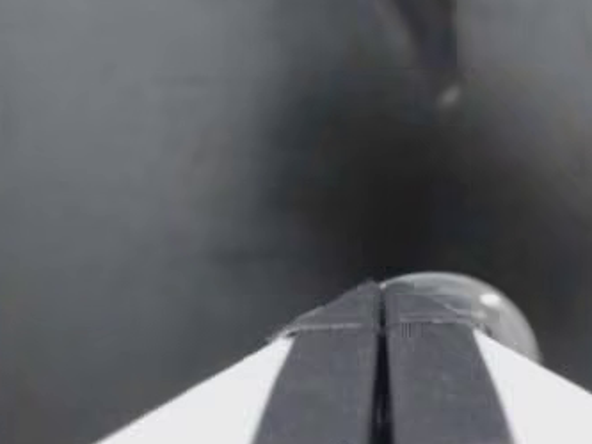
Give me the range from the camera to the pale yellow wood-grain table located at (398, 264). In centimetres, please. I can't spot any pale yellow wood-grain table.
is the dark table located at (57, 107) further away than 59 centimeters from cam No
